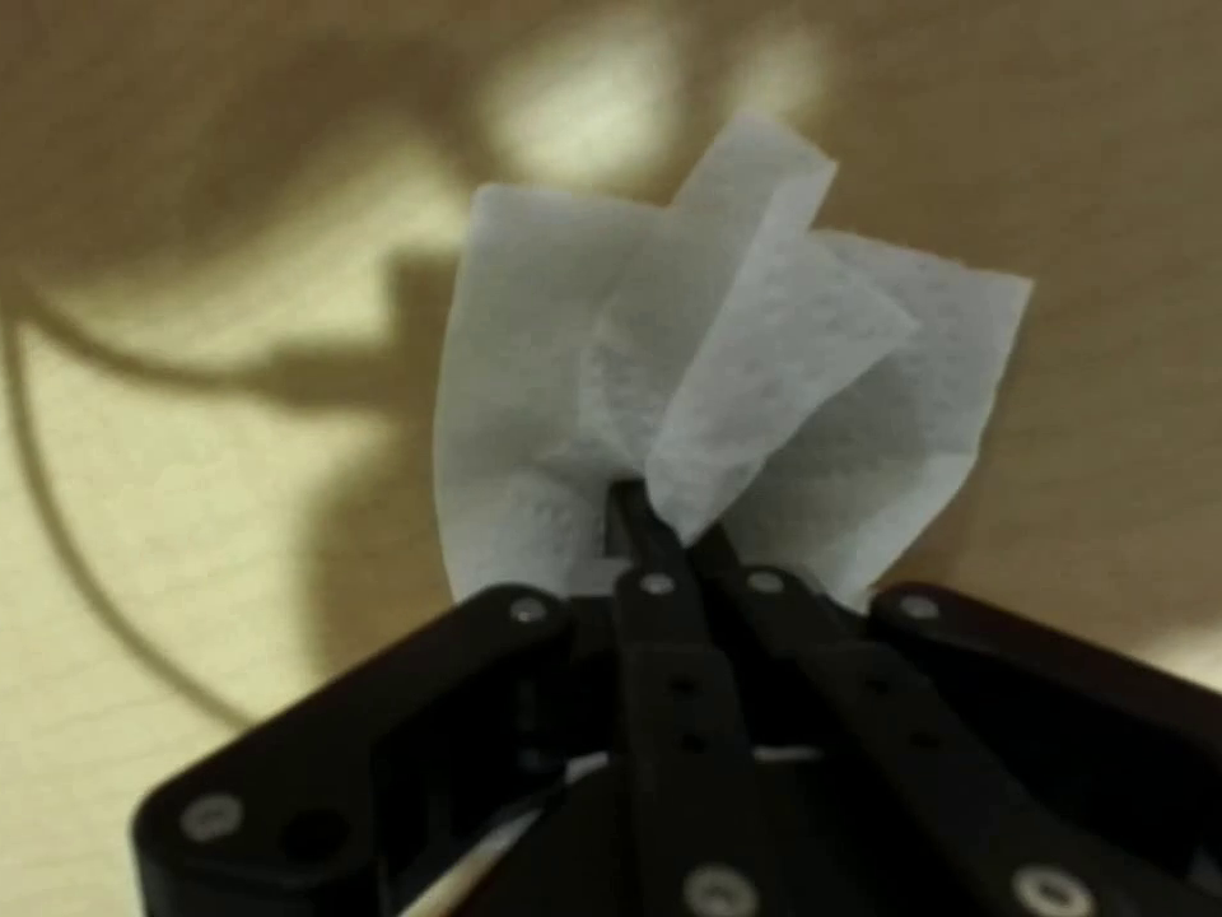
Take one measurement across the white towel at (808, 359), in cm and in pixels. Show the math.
True size ≈ 9.4 cm
Edge pixels: (443, 352), (1007, 363)
Size in pixels = √((1007 − 443)² + (363 − 352)²) = 564 px
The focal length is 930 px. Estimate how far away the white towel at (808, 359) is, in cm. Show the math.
Distance = focal length × true size ÷ size in pixels = 930 × 9.4 ÷ 564 = 15.5 cm
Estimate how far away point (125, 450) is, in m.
0.194
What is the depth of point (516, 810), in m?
0.119
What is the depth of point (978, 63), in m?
0.138
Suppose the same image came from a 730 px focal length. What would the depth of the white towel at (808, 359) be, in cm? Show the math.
Distance = focal length × true size ÷ size in pixels = 730 × 9.4 ÷ 564 = 12.2 cm
